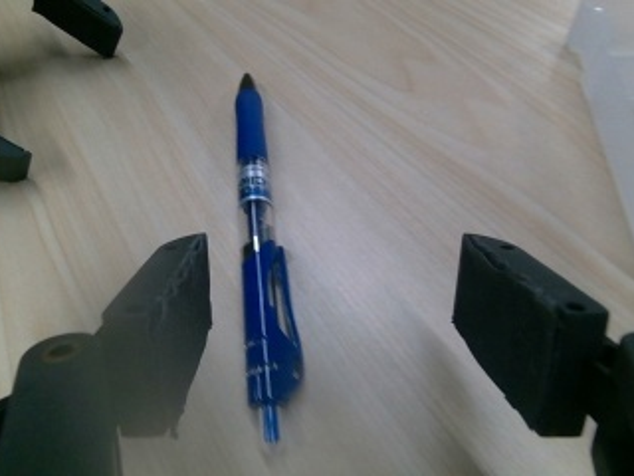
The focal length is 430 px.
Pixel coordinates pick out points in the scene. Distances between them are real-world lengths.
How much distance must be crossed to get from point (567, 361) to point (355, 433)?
0.204 ft

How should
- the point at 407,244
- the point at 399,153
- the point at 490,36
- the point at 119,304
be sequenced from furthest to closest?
the point at 490,36 → the point at 399,153 → the point at 407,244 → the point at 119,304

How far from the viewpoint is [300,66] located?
20.0 centimetres

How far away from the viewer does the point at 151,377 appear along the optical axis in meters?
0.07

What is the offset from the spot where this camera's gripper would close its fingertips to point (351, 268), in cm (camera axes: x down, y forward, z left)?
(0.4, 2.8, -0.8)

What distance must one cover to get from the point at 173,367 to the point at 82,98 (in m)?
0.18

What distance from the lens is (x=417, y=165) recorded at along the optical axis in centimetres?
16.2

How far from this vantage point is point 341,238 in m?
0.15

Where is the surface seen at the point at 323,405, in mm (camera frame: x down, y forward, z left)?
(46, 118, -2)

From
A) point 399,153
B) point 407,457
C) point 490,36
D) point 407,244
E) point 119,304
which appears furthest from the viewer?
point 490,36

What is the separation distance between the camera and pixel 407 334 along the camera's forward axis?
5.02 inches

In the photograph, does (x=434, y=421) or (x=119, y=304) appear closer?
(x=119, y=304)

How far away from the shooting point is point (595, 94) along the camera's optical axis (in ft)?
0.55

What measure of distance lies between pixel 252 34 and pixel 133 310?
7.41 inches

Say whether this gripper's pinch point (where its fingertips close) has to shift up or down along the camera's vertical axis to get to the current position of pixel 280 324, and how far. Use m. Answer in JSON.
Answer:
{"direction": "down", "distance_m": 0.018}

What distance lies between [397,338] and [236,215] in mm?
71

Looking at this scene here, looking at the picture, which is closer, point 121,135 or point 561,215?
point 561,215

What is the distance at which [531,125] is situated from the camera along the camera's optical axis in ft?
0.55

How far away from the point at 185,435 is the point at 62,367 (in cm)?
6.8

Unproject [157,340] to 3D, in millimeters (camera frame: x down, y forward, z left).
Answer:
(16, 67, 25)

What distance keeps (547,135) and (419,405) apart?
11.3cm

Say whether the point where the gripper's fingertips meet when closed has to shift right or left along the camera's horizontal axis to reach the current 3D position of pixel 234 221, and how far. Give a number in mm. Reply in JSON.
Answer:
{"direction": "left", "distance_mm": 33}

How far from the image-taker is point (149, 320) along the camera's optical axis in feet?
0.22

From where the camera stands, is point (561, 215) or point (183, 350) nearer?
point (183, 350)

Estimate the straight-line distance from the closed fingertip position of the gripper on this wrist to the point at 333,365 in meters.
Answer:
0.03

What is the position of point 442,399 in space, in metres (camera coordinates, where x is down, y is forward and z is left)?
(0.043, 0.117, -0.034)

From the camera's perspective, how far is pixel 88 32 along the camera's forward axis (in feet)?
0.68
